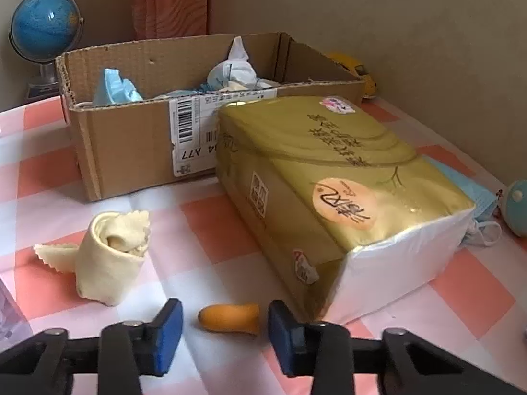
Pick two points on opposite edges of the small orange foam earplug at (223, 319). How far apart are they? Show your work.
Physical span ≈ 2.8 cm
Edges: (198, 319), (259, 319)
Span in pixels = 259 − 198 = 61 px
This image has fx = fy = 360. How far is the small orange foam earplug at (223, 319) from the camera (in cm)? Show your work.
Depth = focal length × physical span ÷ span in pixels = 360 × 2.8 ÷ 61 = 16.5 cm
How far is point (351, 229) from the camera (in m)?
0.133
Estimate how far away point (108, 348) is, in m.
0.086
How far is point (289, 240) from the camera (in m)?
0.165
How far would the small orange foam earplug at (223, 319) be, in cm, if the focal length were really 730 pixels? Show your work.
Depth = focal length × physical span ÷ span in pixels = 730 × 2.8 ÷ 61 = 33.5 cm
